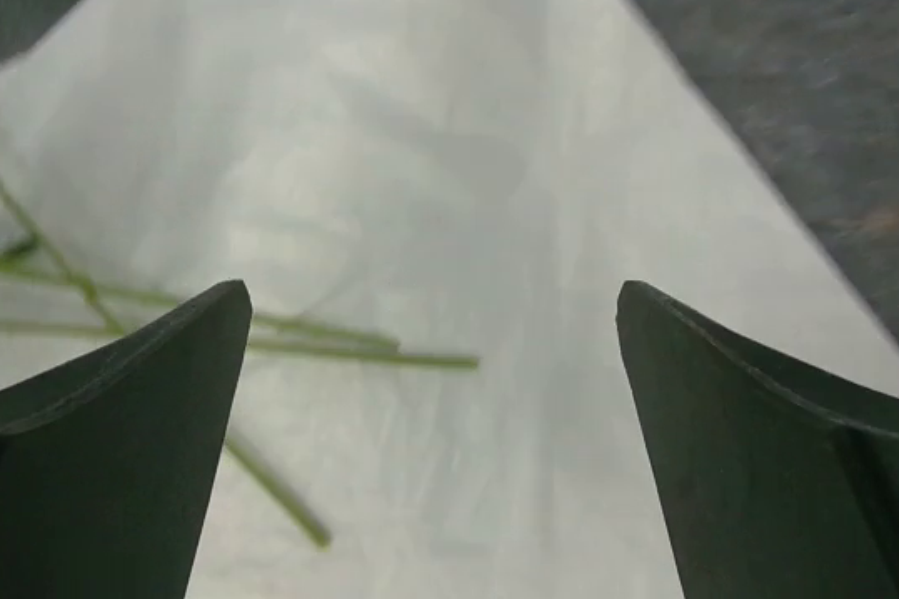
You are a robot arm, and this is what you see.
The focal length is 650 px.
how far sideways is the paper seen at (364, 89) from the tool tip Left: 4.2 cm
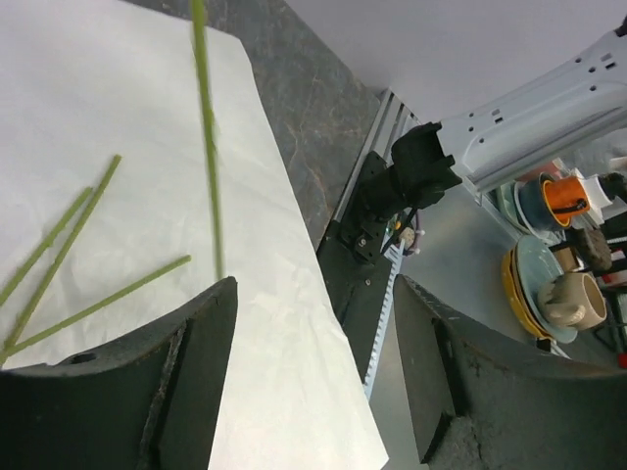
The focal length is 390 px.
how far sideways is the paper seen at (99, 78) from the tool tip Left: 21.5 cm
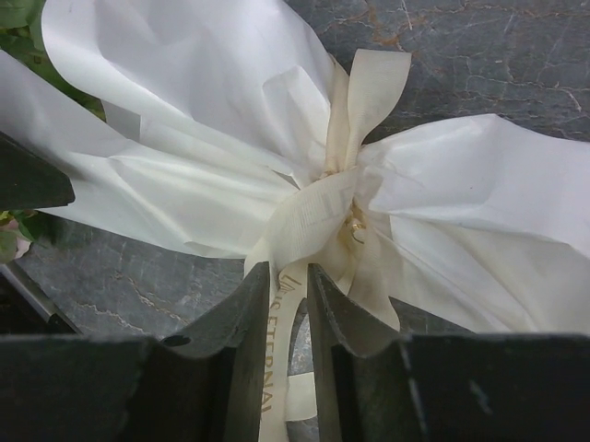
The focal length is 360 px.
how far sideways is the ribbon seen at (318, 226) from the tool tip Right: 1.1 cm
